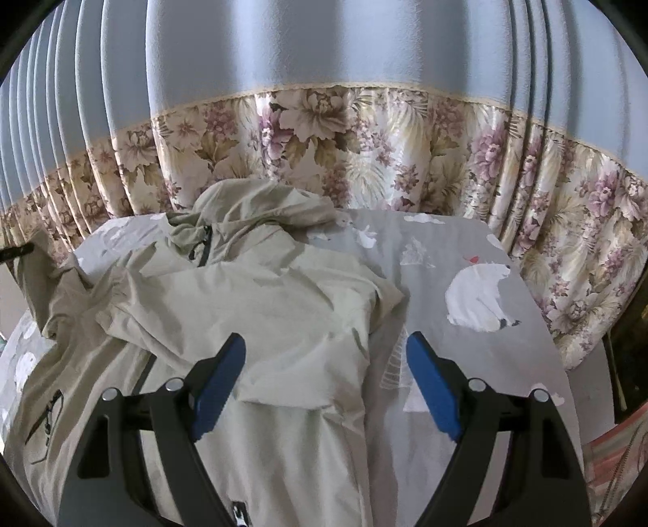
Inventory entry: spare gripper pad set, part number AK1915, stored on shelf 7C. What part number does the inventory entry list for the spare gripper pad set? AK1915
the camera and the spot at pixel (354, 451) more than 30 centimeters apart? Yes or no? no
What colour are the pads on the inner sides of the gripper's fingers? The pads are blue.
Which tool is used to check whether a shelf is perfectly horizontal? A spirit level
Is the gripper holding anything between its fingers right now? No, nothing
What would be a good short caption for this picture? Gripper above a jacket on a bed
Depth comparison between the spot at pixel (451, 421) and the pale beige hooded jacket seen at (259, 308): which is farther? pale beige hooded jacket seen at (259, 308)
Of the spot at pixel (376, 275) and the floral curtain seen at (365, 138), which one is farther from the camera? floral curtain seen at (365, 138)
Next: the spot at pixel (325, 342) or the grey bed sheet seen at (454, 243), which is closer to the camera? spot at pixel (325, 342)
